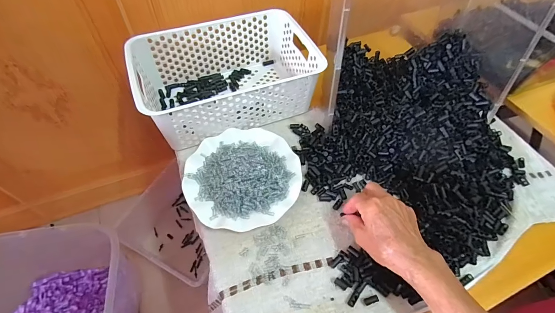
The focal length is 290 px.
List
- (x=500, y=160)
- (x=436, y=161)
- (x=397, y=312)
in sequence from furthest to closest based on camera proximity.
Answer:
(x=500, y=160)
(x=436, y=161)
(x=397, y=312)

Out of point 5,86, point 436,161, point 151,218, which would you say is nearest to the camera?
point 436,161

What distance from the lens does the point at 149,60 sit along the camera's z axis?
1.793ft

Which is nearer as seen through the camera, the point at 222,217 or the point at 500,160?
the point at 222,217

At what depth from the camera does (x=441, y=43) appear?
21.35 inches

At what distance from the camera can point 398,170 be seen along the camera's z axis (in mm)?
475

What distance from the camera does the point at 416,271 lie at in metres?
0.33

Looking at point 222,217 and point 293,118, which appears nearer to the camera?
point 222,217

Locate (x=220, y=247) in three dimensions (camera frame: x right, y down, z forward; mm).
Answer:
(-81, 129, 414)

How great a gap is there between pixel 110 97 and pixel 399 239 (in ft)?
2.24

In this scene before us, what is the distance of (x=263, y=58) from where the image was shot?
640mm

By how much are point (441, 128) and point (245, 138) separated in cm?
32.3

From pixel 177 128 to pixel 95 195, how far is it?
2.298ft

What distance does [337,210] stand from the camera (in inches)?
17.96

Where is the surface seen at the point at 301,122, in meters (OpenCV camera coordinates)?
(0.046, -0.065, 0.559)

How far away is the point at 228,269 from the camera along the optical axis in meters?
0.40

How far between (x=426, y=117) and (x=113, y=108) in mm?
693

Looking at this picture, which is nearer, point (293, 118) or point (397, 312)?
point (397, 312)

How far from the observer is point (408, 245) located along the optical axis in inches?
13.53

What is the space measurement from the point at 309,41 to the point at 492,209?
0.40 m

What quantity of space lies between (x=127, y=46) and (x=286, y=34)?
294 millimetres

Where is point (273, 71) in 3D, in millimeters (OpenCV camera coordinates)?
(-8, -185, 635)

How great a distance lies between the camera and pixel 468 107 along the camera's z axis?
1.616 ft
